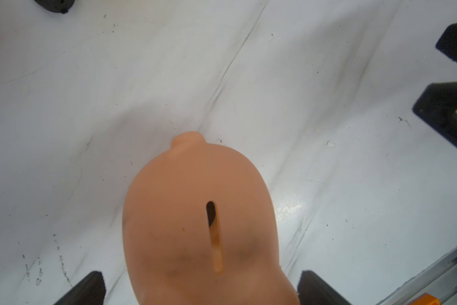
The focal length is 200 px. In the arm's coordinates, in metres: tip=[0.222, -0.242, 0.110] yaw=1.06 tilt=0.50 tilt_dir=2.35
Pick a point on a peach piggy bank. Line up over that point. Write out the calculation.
Peach piggy bank: at (212, 286)
Going straight down, the gripper lands at: (202, 283)
Gap right in the image ≈ 0.003 m
Gap up in the image ≈ 0.001 m
Image right, in the arm's axes = (cos(yaw), sin(yaw)) = (cos(1.06), sin(1.06)) = (0.489, 0.872)
Image up, in the arm's axes = (-sin(yaw), cos(yaw)) = (-0.872, 0.489)
Move = gap right × image right + gap up × image up = 0.003 × (0.489, 0.872) + 0.001 × (-0.872, 0.489) = (0.001, 0.003) m
New position = tip + move = (0.222, -0.242) + (0.001, 0.003) = (0.223, -0.239) m
Distance to move = √(0.001² + 0.003²) = 0.003 m
Lined up before moving (within 0.02 m)? 0.003 < 0.02, so yes
